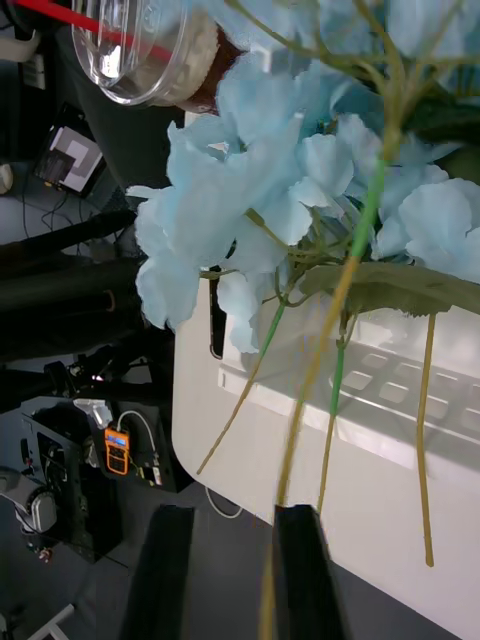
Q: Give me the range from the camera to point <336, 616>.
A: It's 7.5 centimeters away.
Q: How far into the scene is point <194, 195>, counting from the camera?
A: The depth is 14.1 centimeters.
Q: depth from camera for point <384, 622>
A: It's roughly 123.3 centimeters from the lens.
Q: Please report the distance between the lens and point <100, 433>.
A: That's 165.9 centimeters.
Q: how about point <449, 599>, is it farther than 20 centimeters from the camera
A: Yes.
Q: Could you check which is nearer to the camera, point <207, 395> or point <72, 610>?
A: Point <207, 395> is nearer.
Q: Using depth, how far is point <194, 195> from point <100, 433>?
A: I get 170.4 centimeters.
